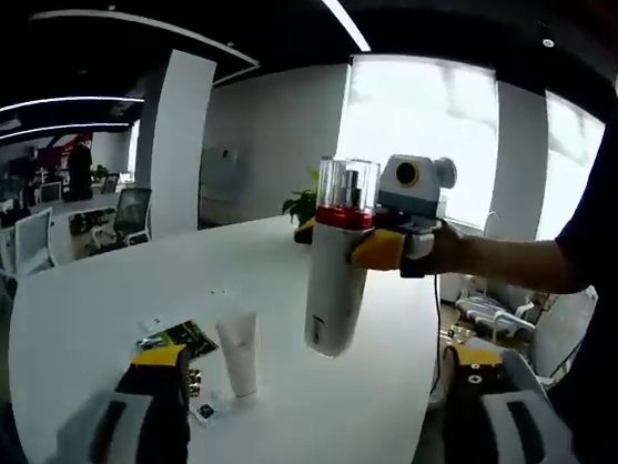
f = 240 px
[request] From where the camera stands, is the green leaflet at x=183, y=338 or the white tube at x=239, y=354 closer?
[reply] It looks like the white tube is nearer.
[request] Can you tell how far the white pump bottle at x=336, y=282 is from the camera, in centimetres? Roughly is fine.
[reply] The depth is 16 centimetres.
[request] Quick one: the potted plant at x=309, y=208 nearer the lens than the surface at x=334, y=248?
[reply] no
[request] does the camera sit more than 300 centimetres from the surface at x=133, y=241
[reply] no
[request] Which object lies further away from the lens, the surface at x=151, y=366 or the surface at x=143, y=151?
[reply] The surface at x=143, y=151 is more distant.
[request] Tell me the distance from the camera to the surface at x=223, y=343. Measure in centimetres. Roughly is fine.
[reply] 26 centimetres.
